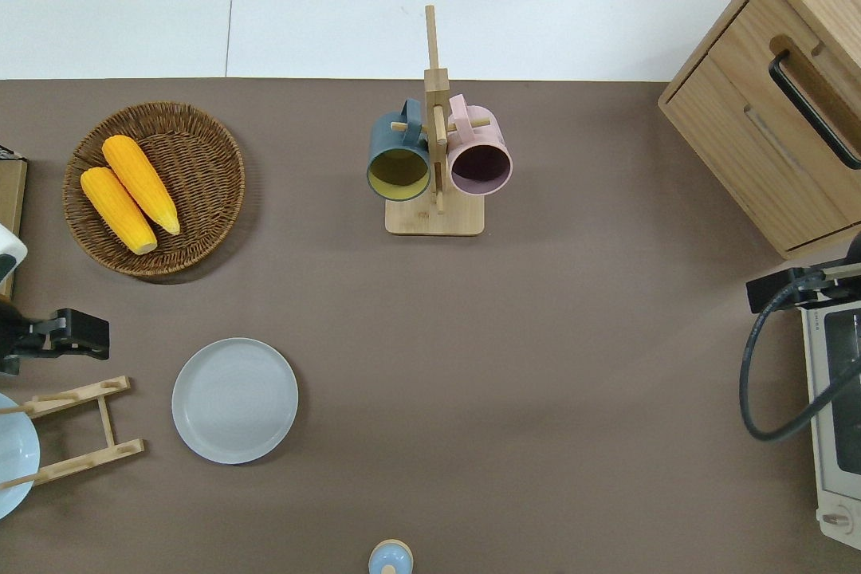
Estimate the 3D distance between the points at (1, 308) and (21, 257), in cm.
6.0
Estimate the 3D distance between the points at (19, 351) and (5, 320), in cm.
5.0
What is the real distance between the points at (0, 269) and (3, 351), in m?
0.084
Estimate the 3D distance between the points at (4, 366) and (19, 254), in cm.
20.3
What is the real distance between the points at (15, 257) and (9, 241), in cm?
1.4
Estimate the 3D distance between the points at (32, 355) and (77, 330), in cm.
5.1
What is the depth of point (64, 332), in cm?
48.7
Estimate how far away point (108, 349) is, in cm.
57.3
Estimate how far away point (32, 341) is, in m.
0.487
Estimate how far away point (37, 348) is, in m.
0.503
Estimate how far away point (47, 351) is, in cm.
50.8
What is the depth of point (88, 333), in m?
0.511
